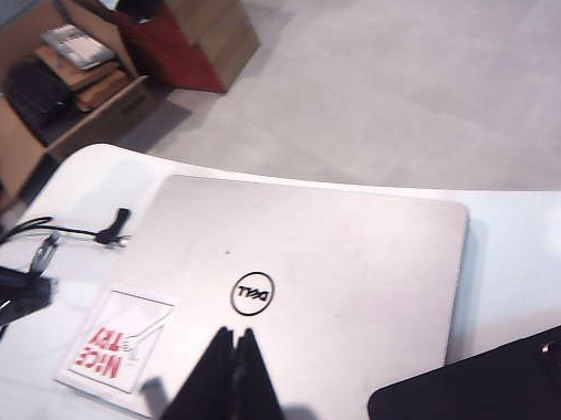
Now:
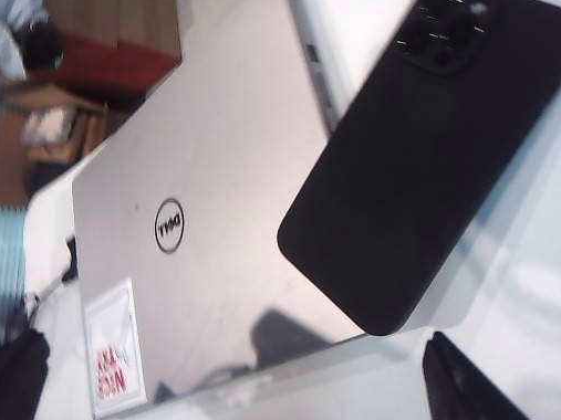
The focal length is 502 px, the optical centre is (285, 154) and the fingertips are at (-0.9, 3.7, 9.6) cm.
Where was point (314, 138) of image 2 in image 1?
[433, 349]
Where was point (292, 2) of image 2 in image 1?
[465, 238]
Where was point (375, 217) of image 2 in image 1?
out of view
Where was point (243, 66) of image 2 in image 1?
[396, 243]
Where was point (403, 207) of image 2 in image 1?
out of view
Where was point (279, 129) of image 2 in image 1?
[405, 316]
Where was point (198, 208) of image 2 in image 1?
[289, 303]
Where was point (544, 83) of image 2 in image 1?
out of view
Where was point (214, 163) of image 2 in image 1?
[327, 284]
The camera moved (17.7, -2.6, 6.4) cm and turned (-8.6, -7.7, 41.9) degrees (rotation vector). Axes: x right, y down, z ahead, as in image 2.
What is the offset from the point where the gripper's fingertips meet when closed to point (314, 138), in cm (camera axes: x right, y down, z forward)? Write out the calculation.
Match in image 1: (433, 349)
Lens distortion: small
With the camera's turn undone = (433, 349) rotated by (8.6, 7.7, -41.9) degrees = (570, 107)
Parallax in x = 570 - 314 = 256 px
Pixels from centre = 570 - 285 = 285 px
Depth = (focal length · move right - pixels from centre · move ahead) / parallax = (502 · 17.7 - 285 · 6.4) / 256 = (8885.4 - 1824) / 256 = 7061.4 / 256 = 27.6 cm
Right of the camera = (x - centre x) · depth / focal length = (314 - 285) · 27.6 / 502 = 1.6 cm
Down from the camera = (y - centre y) · depth / focal length = (138 - 154) · 27.6 / 502 = -0.9 cm
Offset = (right, down, depth) - fingertips = (1.6, -0.9, 27.6) - (-0.9, 3.7, 9.6) = (2.5, -4.6, 18.0) cm
Between the fingers? no
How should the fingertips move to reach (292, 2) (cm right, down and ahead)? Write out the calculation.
Match in image 1: (465, 238)
Lens distortion: small
With the camera's turn undone = (465, 238) rotated by (8.6, 7.7, -41.9) degrees = (525, -4)
Parallax in x = 525 - 292 = 233 px
Pixels from centre = 525 - 285 = 240 px
Depth = (focal length · move right - pixels from centre · move ahead) / parallax = (502 · 17.7 - 240 · 6.4) / 233 = (8885.4 - 1536) / 233 = 7349.4 / 233 = 31.5 cm
Right of the camera = (x - centre x) · depth / focal length = (292 - 285) · 31.5 / 502 = 0.4 cm
Down from the camera = (y - centre y) · depth / focal length = (2 - 154) · 31.5 / 502 = -9.5 cm
Offset = (right, down, depth) - fingertips = (0.4, -9.5, 31.5) - (-0.9, 3.7, 9.6) = (1.3, -13.2, 21.9) cm
Between the fingers? no
